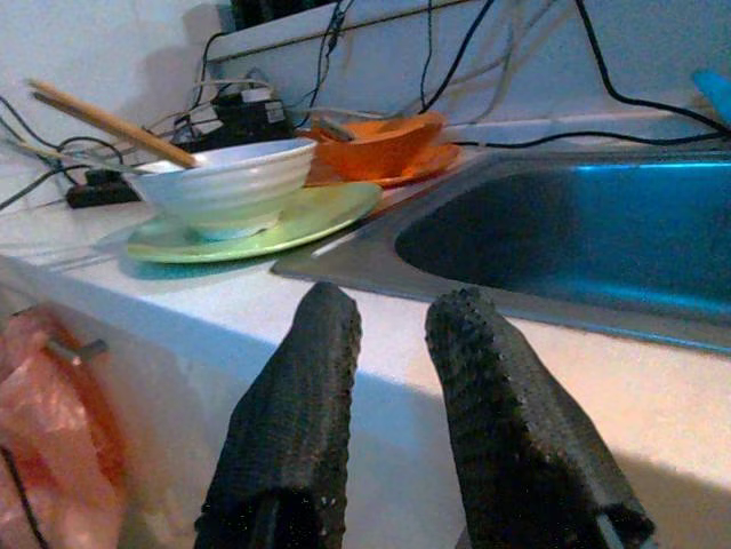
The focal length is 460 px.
Camera distance of the surface at 433,102? -> 627 millimetres
Which one is farther, camera-wise: the orange dish near 377,148 or the surface at 689,486? -> the orange dish near 377,148
Checking: how far is the surface at 433,102 from the orange dish near 377,148? -> 170 millimetres
Quick check: how far is the surface at 552,396 from the surface at 322,444? -> 34 millimetres
How far does the surface at 322,444 lie from the point of view of this shot? -> 61 millimetres
How do the surface at 382,311 and the surface at 552,396 compare, which is closer to the camera? -> the surface at 552,396
What depth would a depth sensor at the camera report for the surface at 647,453? -> 134 millimetres
Would you say the surface at 507,173 sits under 1000 millimetres away from the camera? -> yes
